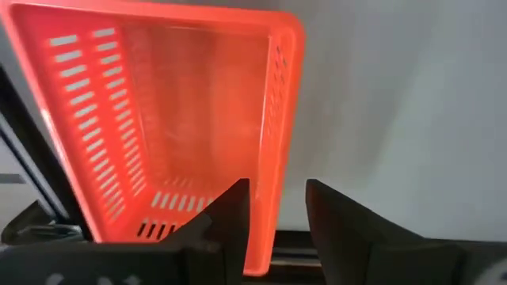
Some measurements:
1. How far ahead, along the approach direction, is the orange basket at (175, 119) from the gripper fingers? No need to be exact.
About 11 centimetres
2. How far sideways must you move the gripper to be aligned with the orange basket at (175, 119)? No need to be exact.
Left: 8 centimetres
